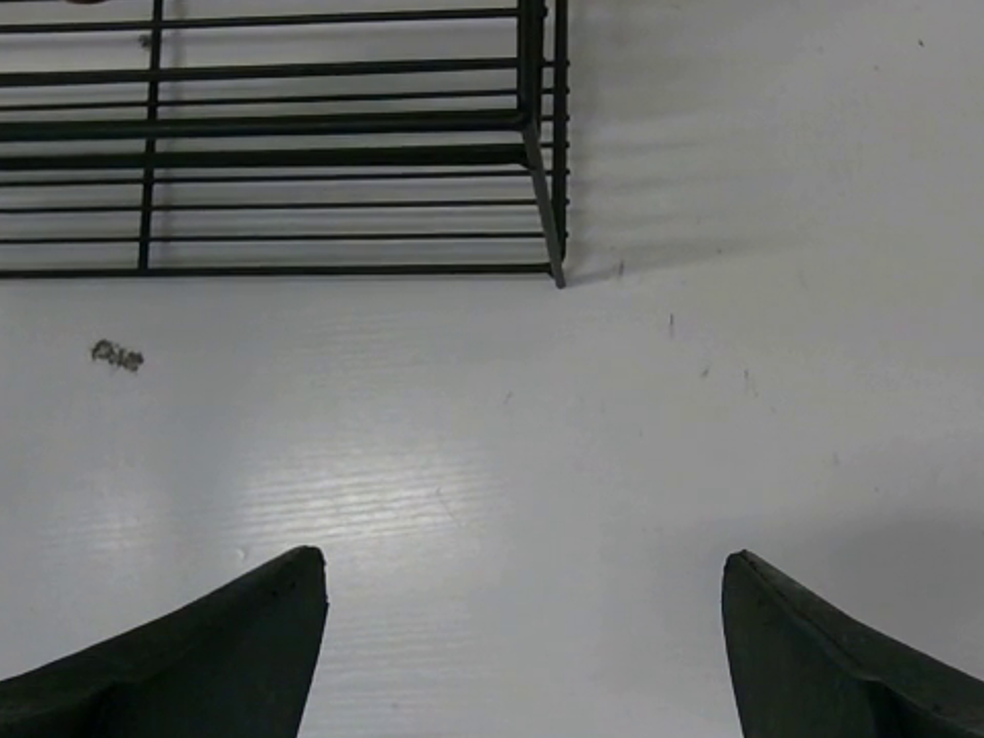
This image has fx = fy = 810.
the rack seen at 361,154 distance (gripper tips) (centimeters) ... 31.1
